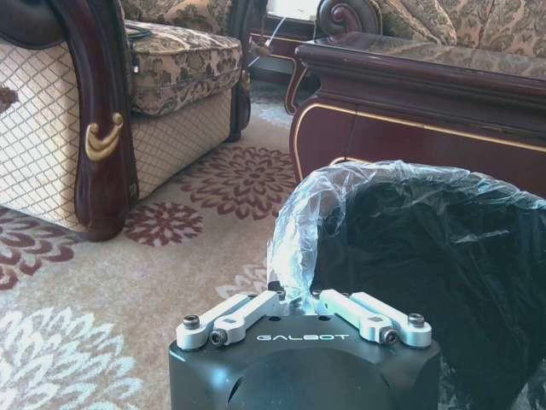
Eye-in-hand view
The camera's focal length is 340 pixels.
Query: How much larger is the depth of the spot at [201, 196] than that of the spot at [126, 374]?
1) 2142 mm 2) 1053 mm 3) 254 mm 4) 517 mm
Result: 4)
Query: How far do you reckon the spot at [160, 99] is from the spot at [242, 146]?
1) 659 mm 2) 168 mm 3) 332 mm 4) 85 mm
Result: 1)
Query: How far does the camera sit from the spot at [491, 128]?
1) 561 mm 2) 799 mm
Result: 1)
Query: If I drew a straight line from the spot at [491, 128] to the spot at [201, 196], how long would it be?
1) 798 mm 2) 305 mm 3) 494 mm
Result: 1)
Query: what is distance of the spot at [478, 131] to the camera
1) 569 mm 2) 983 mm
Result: 1)
